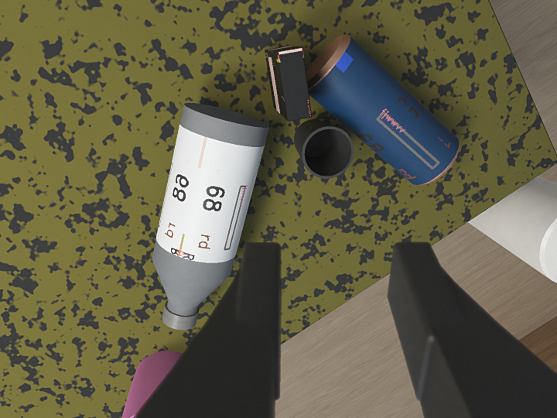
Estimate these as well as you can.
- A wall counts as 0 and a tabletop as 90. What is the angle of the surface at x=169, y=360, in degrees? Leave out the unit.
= 3
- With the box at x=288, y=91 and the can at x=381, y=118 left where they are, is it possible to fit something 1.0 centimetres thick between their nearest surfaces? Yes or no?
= no
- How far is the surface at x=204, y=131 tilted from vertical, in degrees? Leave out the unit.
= 64
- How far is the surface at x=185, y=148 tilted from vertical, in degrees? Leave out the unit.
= 39
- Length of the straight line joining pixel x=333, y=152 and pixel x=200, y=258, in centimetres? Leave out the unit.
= 14.2
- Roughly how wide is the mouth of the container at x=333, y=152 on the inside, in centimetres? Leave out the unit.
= 3.6
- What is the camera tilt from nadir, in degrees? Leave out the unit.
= 21
